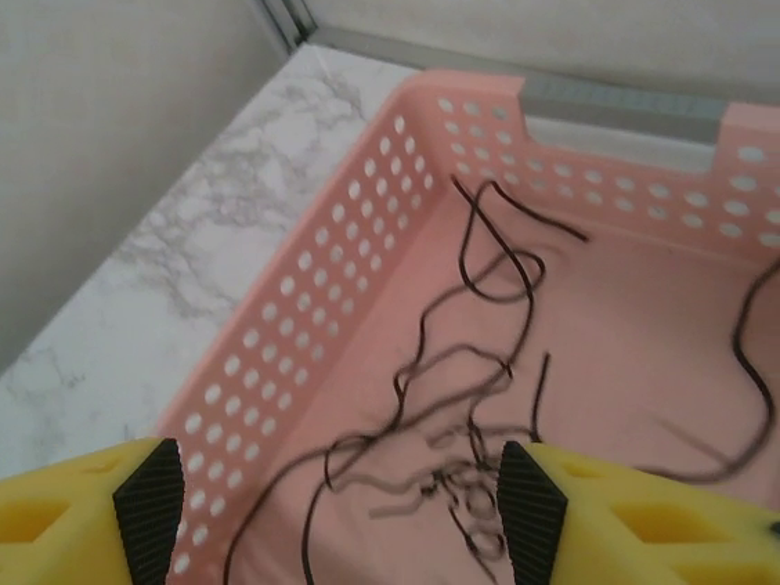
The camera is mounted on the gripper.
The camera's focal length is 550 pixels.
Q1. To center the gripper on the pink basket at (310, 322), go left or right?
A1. left

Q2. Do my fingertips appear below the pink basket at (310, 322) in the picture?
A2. yes

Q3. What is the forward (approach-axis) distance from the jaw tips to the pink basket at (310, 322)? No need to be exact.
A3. approximately 17 centimeters

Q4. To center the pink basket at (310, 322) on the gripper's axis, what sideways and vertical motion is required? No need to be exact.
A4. left: 2 centimeters, then down: 8 centimeters

